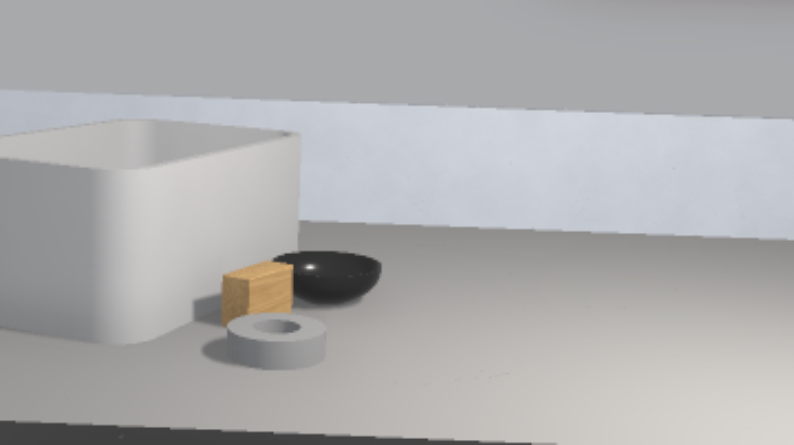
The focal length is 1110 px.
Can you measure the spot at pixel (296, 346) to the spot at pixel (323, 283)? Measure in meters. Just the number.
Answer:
0.13
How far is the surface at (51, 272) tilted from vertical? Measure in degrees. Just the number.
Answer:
0
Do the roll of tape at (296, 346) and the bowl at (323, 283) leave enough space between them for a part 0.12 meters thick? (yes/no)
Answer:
no
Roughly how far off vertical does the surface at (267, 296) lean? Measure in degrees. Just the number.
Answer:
0
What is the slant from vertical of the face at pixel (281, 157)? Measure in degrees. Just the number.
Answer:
0
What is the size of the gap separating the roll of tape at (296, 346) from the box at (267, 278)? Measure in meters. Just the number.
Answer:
0.02
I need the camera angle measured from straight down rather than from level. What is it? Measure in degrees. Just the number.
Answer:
79
